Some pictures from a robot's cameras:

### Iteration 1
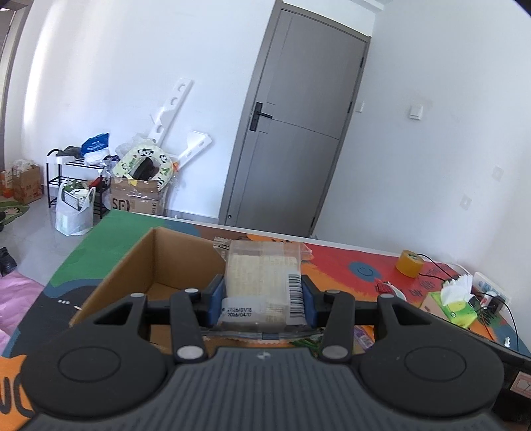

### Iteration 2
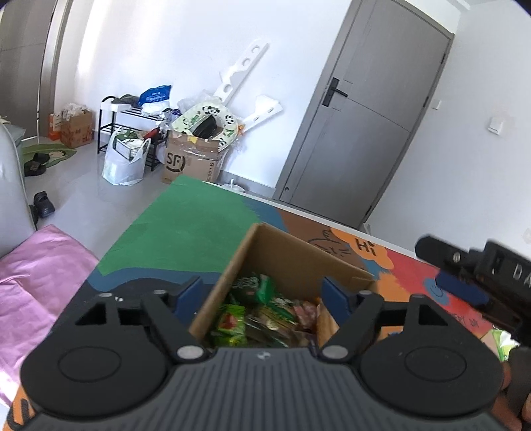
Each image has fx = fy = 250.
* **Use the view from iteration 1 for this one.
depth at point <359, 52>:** 64.3 inches.
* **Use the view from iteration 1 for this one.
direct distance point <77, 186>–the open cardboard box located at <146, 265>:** 65.5 inches.
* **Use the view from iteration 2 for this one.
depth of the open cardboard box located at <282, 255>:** 10.8 inches.
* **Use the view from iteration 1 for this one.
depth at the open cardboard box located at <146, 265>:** 12.1 inches.
